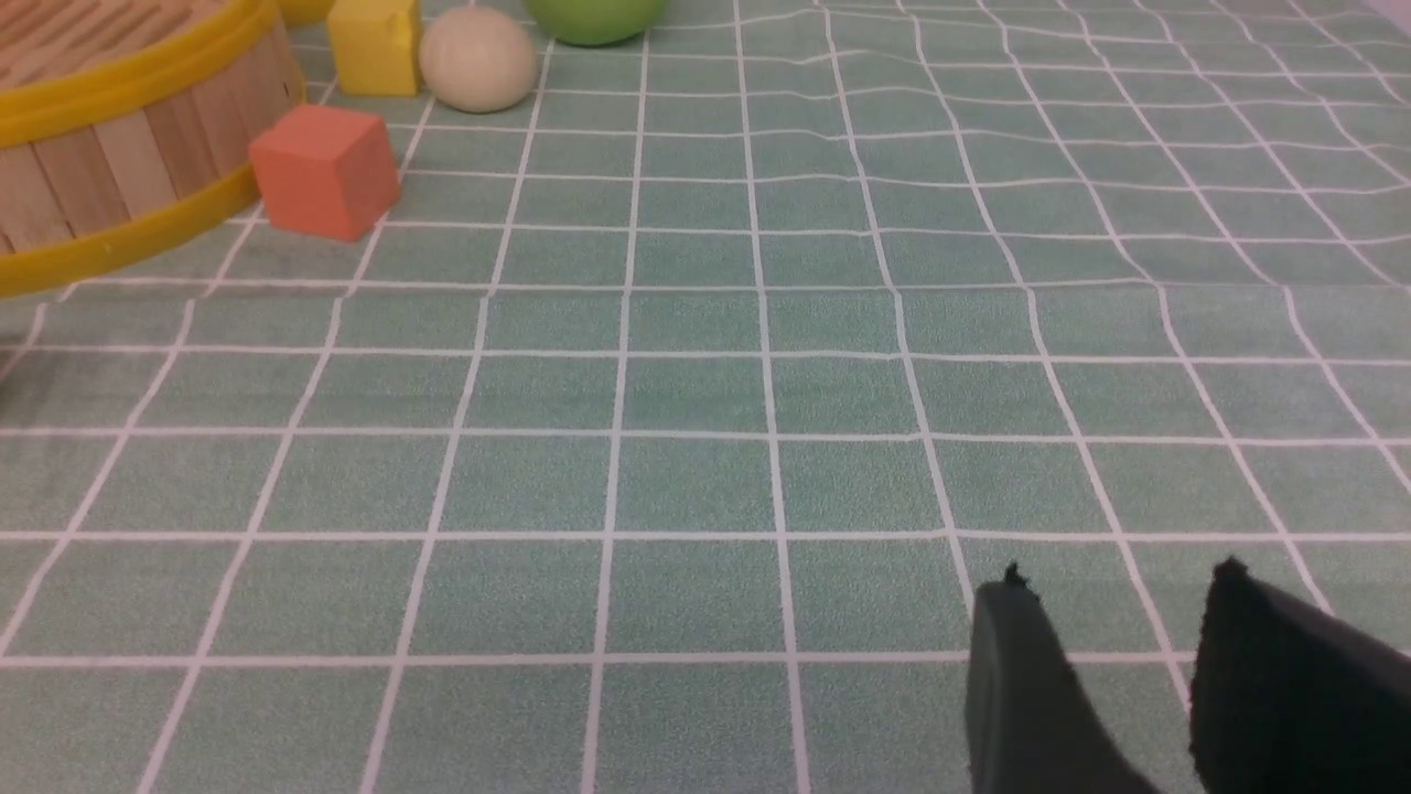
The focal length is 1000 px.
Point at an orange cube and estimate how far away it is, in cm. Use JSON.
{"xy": [321, 156], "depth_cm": 35.7}
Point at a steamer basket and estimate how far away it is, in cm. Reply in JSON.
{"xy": [149, 84], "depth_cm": 34.4}
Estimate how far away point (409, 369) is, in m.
0.32
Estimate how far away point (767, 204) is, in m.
0.39
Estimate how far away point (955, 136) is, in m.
0.43
